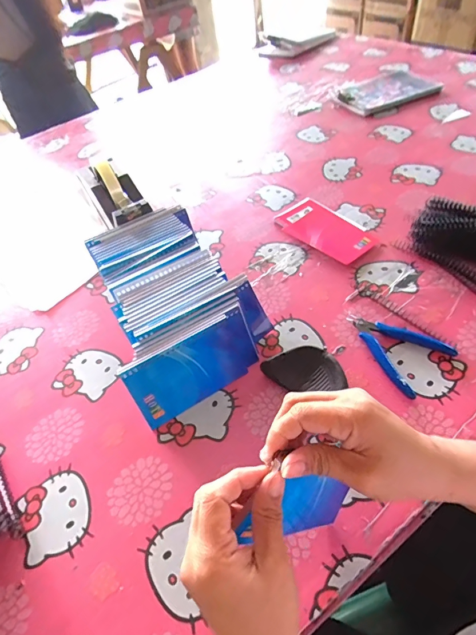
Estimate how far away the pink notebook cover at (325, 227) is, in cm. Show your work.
Opposite edges: (286, 209), (365, 253)
Actual span parallel to the image plane ≈ 14.7 cm
Span in pixels = √((365 − 286)² + (253 − 209)²) = 90 px
Focal length ≈ 380 px
Depth = focal length × actual span ÷ span in pixels = 380 × 14.7 ÷ 90 = 62.1 cm
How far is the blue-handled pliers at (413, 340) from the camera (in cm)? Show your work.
Opposite edges: (347, 318), (457, 354)
Actual span parallel to the image plane ≈ 14.0 cm
Span in pixels = √((457 − 347)² + (354 − 318)²) = 116 px
Depth = focal length × actual span ÷ span in pixels = 380 × 14.0 ÷ 116 = 45.9 cm
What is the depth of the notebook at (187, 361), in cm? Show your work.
Opposite edges: (134, 401), (249, 331)
Actual span parallel to the image plane ≈ 15.5 cm
Span in pixels = √((249 − 134)² + (401 − 331)²) = 135 px
Depth = focal length × actual span ÷ span in pixels = 380 × 15.5 ÷ 135 = 43.6 cm
